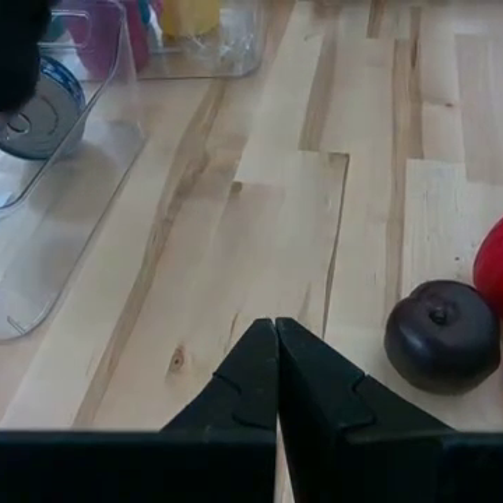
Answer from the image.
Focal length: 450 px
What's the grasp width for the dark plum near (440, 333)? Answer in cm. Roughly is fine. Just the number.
6
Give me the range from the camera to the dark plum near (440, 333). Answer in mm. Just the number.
221
